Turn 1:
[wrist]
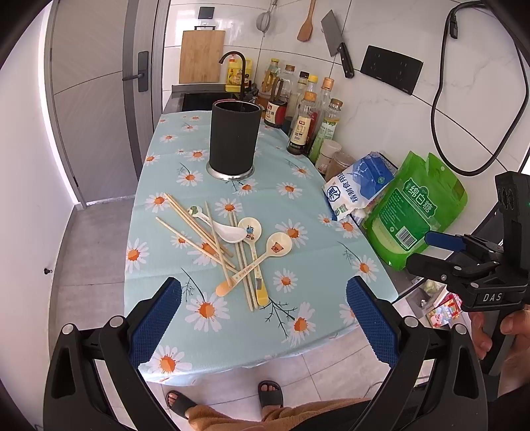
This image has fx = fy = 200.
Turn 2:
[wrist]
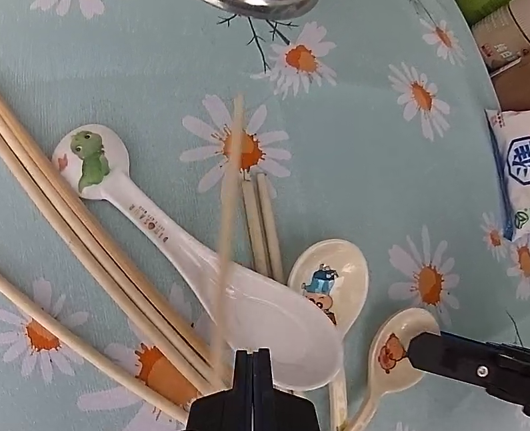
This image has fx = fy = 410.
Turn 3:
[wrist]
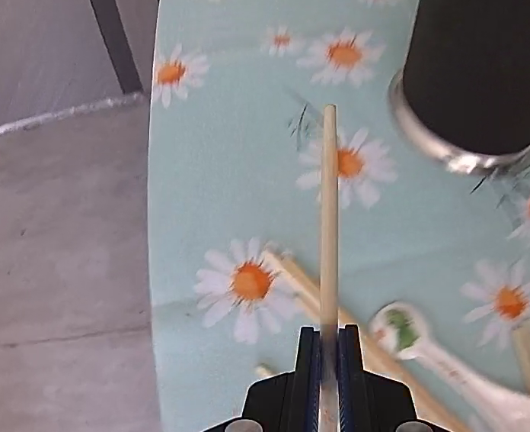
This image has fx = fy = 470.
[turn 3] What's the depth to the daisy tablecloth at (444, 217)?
It's about 27.3 centimeters away.
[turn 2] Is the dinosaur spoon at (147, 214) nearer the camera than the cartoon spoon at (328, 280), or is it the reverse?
Should be the dinosaur spoon.
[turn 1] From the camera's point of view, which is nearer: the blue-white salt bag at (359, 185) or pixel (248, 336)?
It looks like pixel (248, 336) is nearer.
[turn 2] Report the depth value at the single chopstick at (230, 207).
17.9 centimeters or so.
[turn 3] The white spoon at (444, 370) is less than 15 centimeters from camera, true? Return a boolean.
False
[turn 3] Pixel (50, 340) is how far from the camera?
Pixel (50, 340) sits about 116.5 centimeters away.
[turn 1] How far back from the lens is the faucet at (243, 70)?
It's 91.8 centimeters away.
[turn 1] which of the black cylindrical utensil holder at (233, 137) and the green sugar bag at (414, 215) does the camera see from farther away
Probably the black cylindrical utensil holder.
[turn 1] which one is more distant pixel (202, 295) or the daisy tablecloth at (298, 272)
The more distant is the daisy tablecloth at (298, 272).
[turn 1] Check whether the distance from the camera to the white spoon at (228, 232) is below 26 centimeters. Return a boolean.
False
